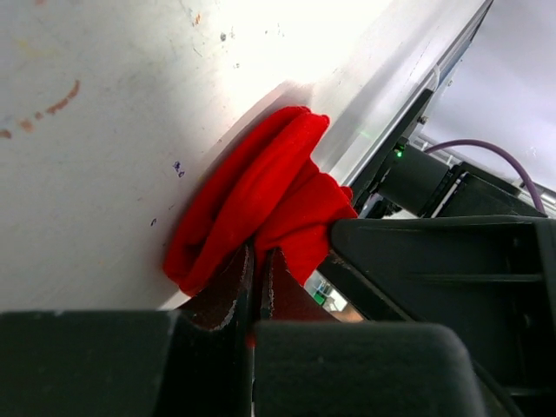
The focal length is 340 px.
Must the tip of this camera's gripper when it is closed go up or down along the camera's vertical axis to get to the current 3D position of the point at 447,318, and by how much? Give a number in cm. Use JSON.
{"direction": "down", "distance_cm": 2.4}

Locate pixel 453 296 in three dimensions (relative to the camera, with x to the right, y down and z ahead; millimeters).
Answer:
(70, 34, 133)

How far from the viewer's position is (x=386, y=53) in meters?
0.182

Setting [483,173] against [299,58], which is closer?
[299,58]

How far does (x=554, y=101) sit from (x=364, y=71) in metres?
0.494

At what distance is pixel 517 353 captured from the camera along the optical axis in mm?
126

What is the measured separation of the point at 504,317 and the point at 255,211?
0.341ft

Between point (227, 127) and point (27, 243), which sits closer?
point (27, 243)

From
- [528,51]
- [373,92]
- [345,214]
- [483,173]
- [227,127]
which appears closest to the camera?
[227,127]

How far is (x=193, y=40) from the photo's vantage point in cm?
6.6

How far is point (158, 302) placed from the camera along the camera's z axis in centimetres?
12.2

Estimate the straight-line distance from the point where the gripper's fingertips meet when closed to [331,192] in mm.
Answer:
41

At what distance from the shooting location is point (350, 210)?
0.159m

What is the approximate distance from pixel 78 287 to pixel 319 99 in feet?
0.356

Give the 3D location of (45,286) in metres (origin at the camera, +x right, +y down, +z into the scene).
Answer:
(-0.049, 0.016, 0.071)

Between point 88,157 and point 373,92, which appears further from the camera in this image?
point 373,92

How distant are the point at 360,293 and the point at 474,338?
66mm

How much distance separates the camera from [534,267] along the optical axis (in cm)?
12.4

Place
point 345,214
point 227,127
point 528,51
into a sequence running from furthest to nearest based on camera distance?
point 528,51 → point 345,214 → point 227,127

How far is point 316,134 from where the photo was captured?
0.128 meters

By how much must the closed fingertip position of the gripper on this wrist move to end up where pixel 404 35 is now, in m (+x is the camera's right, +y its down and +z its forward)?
(0.078, -0.117, 0.042)

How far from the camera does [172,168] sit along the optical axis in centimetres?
8.4

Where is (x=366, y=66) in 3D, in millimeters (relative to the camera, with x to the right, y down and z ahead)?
(44, -71, 166)

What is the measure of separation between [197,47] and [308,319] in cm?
6.1

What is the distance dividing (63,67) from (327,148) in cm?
15.5

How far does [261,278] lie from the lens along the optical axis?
0.102 meters

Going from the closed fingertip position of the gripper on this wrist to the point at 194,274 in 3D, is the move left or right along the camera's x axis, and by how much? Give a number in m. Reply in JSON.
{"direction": "left", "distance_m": 0.023}
